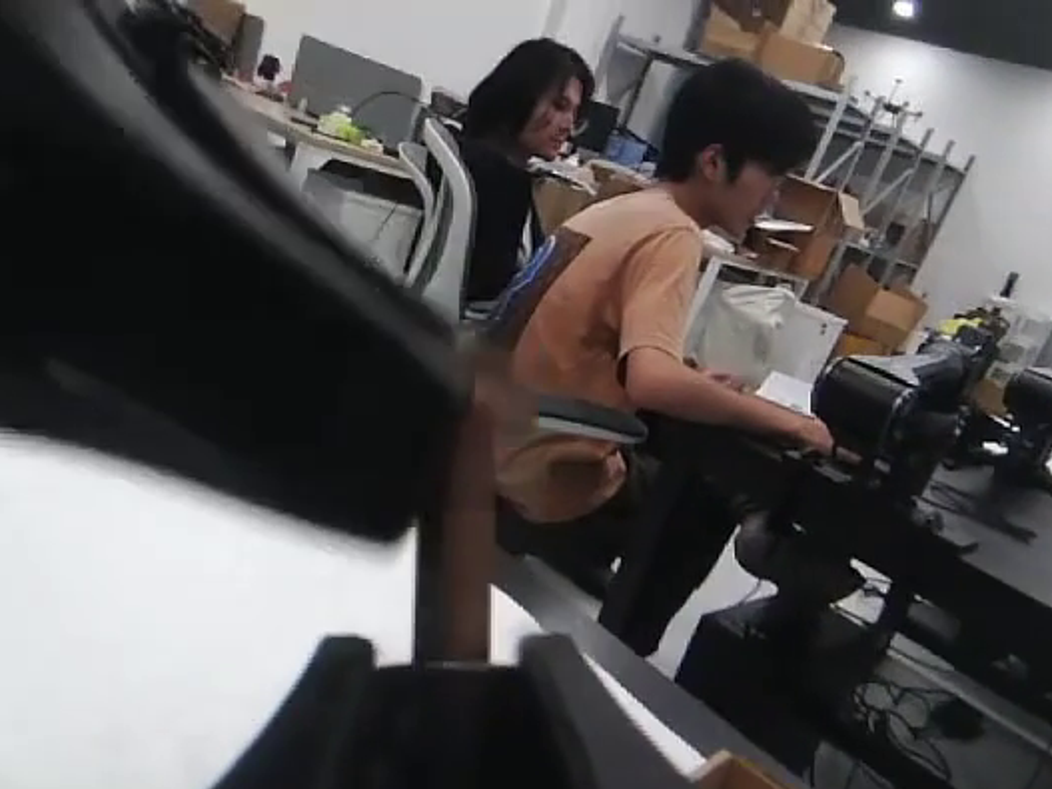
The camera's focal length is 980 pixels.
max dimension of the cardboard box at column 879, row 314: 0.56 m.
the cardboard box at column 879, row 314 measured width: 0.27 m.
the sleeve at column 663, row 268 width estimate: 0.11 m.
